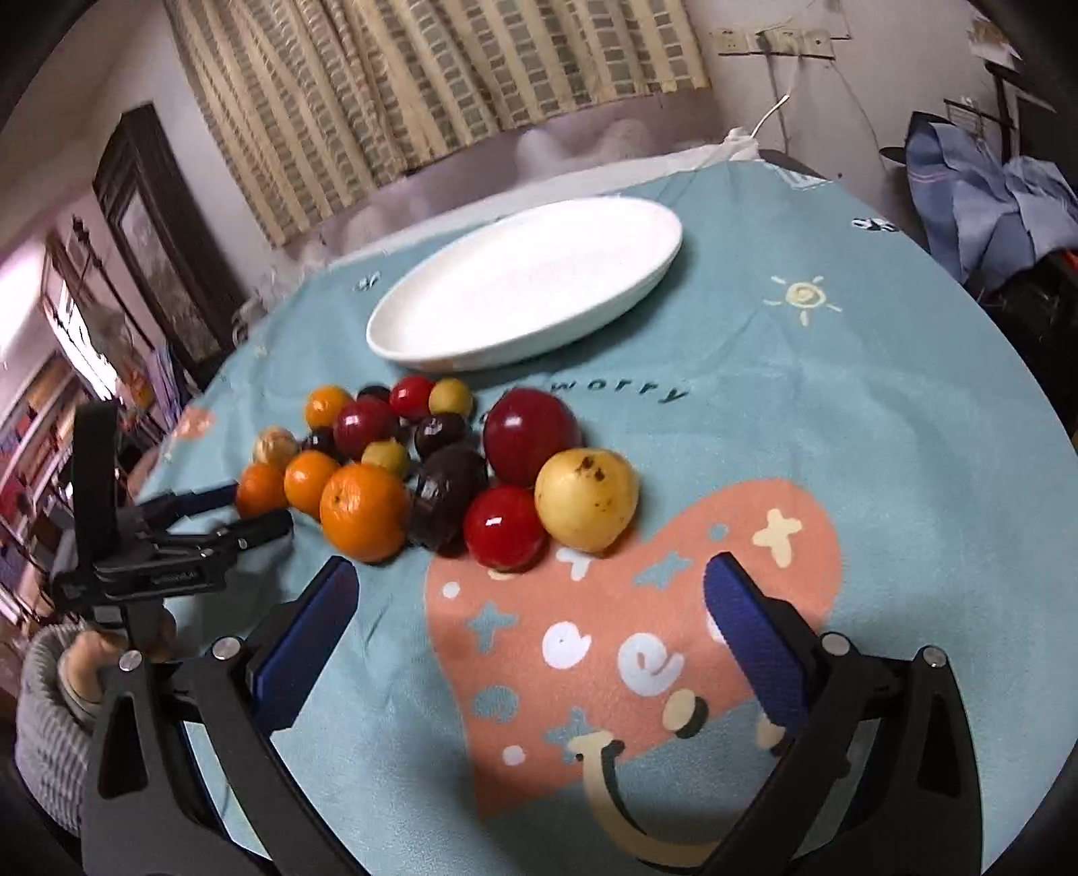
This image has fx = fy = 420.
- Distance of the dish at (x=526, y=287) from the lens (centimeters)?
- 31.7 cm
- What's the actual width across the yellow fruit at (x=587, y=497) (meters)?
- 0.036 m
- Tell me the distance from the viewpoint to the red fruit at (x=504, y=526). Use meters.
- 0.147 m
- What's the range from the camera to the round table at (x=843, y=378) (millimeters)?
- 137 mm
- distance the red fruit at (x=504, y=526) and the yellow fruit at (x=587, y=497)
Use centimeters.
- 3.3 cm
